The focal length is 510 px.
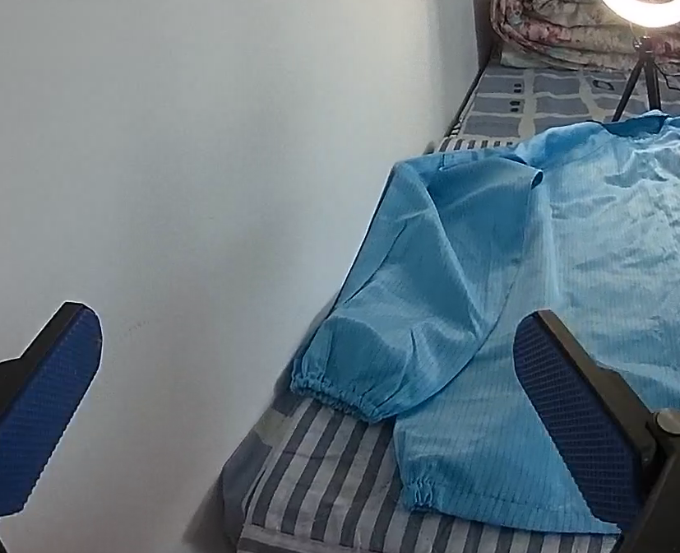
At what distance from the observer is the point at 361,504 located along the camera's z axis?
0.34m

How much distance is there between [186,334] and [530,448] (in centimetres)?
25.6

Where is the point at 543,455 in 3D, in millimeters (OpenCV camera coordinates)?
(148, 137, 339)

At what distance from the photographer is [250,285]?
38.0 cm

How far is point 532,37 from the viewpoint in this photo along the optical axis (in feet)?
3.99

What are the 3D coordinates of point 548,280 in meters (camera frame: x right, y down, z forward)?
(0.211, 0.011, 0.490)

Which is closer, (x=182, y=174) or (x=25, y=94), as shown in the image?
(x=25, y=94)

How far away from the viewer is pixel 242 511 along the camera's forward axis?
1.136 feet

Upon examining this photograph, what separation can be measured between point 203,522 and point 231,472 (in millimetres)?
48

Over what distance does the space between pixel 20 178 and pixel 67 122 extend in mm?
37

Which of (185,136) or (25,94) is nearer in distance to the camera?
(25,94)

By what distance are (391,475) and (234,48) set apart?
321mm

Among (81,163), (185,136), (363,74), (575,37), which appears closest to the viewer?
(81,163)

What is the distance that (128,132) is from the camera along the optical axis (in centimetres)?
24.1

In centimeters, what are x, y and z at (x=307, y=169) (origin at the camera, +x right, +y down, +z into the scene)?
(-2.8, -9.4, 44.1)

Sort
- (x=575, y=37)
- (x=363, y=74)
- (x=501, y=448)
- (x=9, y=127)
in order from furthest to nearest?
1. (x=575, y=37)
2. (x=363, y=74)
3. (x=501, y=448)
4. (x=9, y=127)

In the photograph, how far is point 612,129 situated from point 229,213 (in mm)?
711

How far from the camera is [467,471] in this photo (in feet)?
1.10

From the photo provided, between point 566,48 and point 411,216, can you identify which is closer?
point 411,216

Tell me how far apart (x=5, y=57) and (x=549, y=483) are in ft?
1.32

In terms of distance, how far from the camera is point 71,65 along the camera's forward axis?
19.6 centimetres

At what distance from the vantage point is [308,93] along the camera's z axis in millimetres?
420

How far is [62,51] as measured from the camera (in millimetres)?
188
